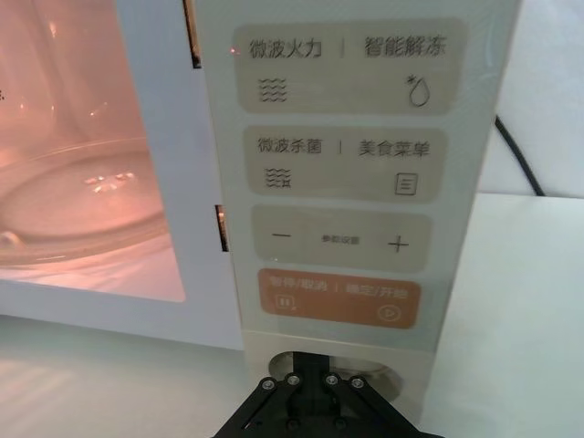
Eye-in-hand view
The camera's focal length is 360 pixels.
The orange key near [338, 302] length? approximately 5.9 centimeters
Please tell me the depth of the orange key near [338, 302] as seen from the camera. approximately 13.5 centimeters
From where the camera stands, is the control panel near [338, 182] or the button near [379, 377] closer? the control panel
